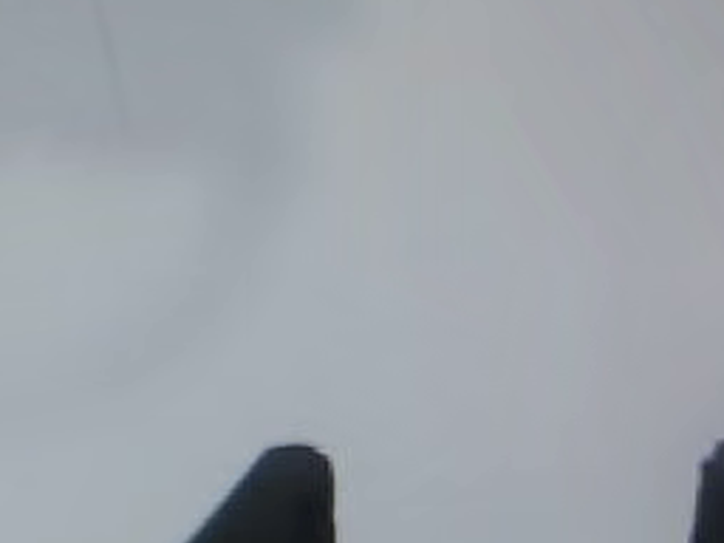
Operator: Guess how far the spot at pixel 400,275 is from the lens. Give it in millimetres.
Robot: Roughly 271 mm.
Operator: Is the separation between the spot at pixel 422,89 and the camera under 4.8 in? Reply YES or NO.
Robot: NO.
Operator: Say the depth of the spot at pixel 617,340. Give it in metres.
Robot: Maybe 0.275 m.
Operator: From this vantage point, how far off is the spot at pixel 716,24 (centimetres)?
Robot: Roughly 26.3 cm from the viewpoint.
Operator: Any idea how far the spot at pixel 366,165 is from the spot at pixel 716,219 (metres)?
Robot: It's about 0.070 m.
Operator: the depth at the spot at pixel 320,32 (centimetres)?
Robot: Close to 26.2 cm.
